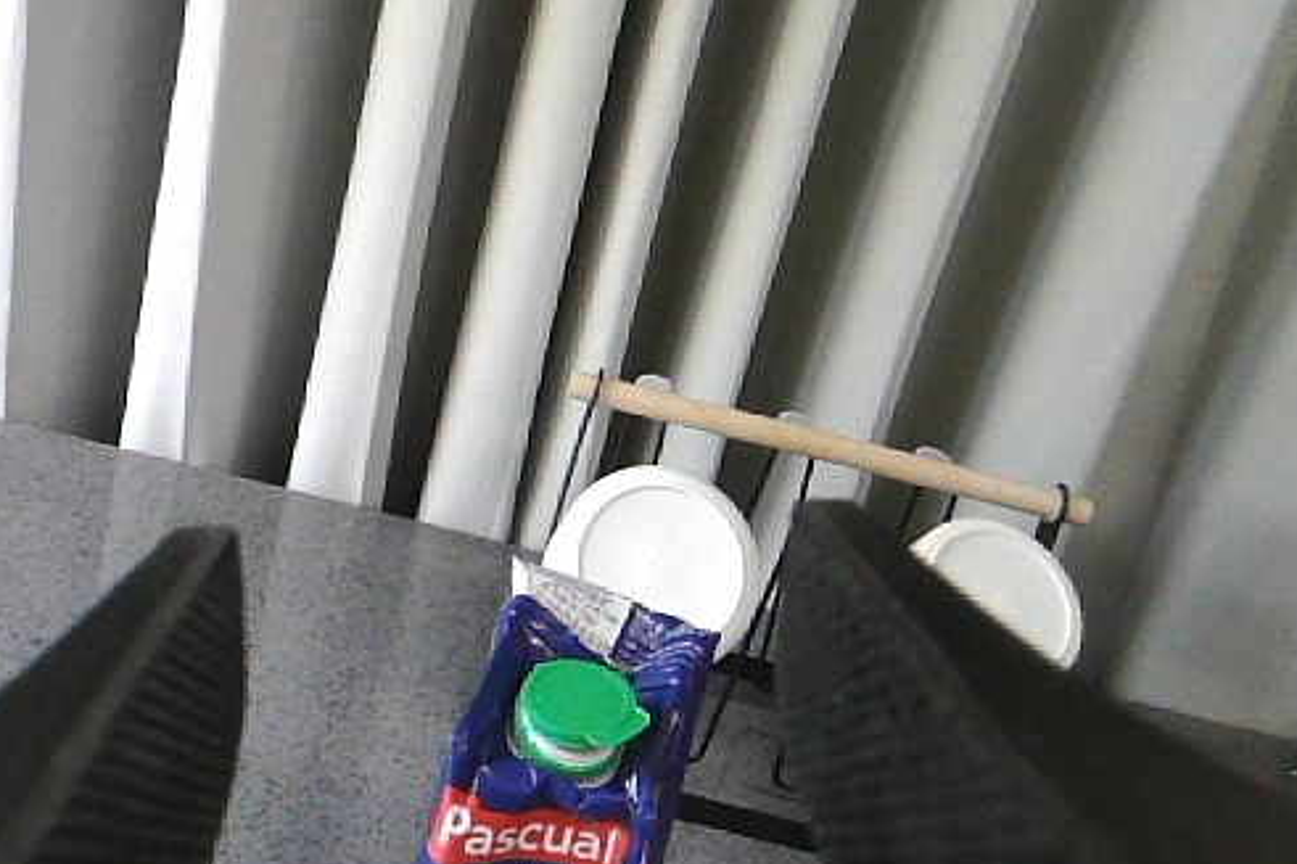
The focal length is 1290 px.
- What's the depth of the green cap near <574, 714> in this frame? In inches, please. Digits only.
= 13.4
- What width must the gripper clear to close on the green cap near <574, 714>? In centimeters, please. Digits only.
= 3.5
